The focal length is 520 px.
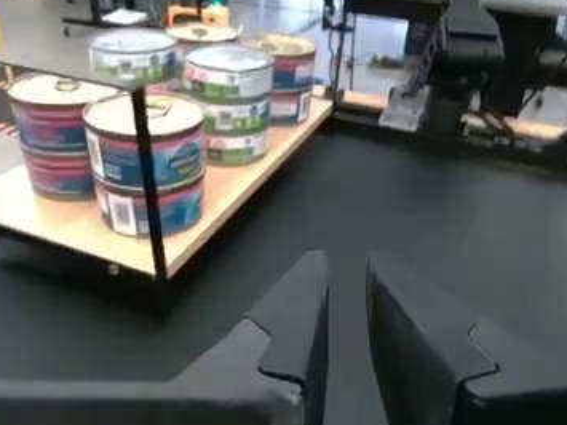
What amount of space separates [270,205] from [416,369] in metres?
0.461

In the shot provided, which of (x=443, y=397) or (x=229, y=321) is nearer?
(x=443, y=397)

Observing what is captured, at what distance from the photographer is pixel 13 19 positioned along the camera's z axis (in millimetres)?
4219

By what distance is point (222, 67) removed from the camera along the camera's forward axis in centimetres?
45.4

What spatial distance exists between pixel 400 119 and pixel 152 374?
0.488 metres

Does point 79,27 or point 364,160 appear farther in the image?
point 79,27

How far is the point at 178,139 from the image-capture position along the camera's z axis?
36.0 cm

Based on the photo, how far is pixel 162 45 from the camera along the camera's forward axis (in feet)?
1.655

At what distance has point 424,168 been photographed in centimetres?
63.0

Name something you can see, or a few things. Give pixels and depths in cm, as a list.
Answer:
- tins (181, 158): 36.7 cm

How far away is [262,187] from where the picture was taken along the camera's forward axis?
1.838 ft

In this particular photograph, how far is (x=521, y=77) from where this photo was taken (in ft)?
3.032

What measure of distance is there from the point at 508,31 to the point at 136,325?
2.719ft

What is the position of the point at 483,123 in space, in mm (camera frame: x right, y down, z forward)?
(264, -117, 673)

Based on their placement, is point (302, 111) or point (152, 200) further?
point (302, 111)

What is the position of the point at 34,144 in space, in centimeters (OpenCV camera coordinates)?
(-19.1, -5.2, 39.7)

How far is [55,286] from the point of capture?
1.320ft

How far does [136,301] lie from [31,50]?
147.10 inches
